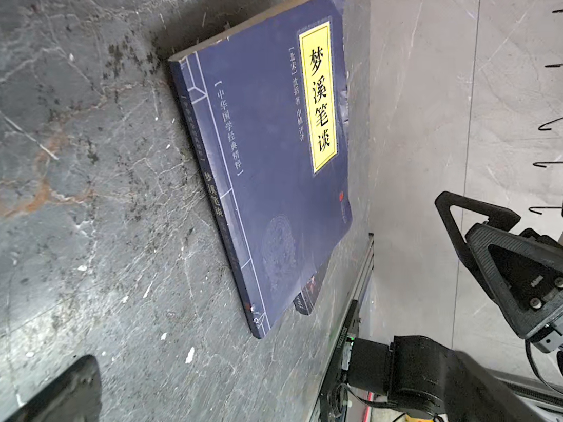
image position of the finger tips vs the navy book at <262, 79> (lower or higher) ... Lower
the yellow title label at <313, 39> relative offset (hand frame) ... Right by 1.1 inches; up by 2.6 inches; forward by 6.5 inches
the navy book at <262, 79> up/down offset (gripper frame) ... Up by 2.0 inches
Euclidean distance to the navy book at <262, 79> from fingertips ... 5.4 inches
